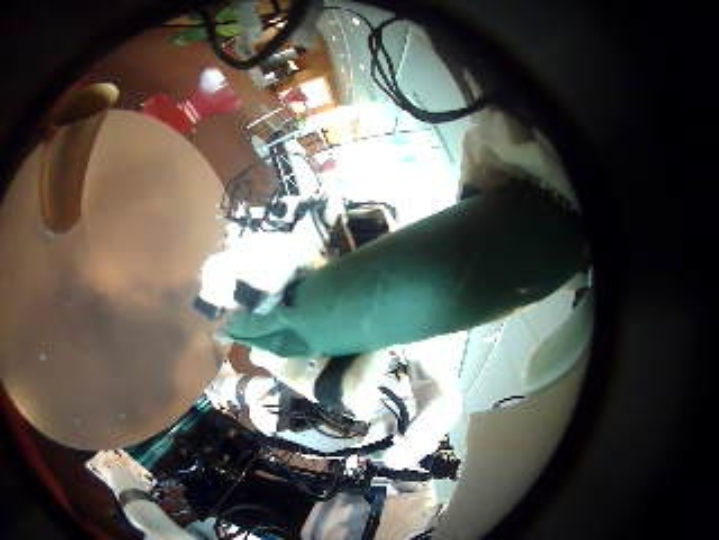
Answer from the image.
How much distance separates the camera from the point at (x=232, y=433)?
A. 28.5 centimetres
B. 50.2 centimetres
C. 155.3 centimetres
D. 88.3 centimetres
B.
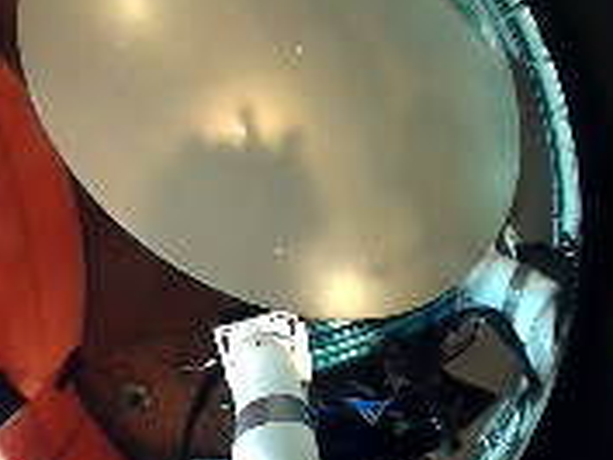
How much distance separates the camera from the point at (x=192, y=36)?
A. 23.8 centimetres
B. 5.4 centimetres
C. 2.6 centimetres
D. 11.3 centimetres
A.
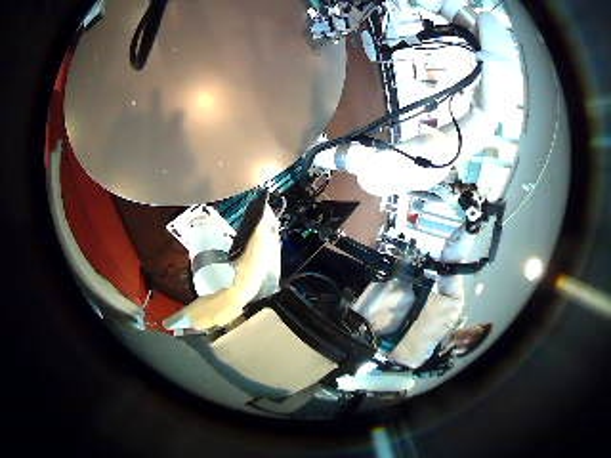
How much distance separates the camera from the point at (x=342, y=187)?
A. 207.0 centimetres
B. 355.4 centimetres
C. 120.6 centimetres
A.
